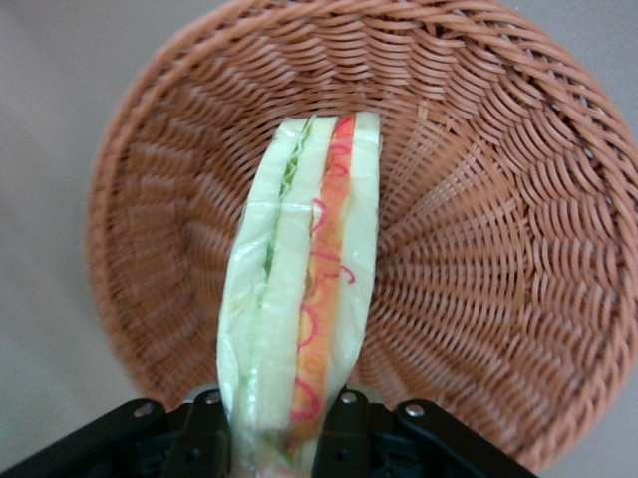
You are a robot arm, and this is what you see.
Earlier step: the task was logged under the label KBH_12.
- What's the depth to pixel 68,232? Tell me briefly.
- It's about 293 millimetres away.
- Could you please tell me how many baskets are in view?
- There is one basket in view.
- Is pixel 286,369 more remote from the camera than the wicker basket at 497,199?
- no
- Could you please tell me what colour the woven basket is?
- The woven basket is a reddish brown.
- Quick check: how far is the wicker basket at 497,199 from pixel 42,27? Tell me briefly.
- About 308 millimetres, straight-line.
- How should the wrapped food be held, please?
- Gently, without squashing it.
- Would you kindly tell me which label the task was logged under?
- KBH_12
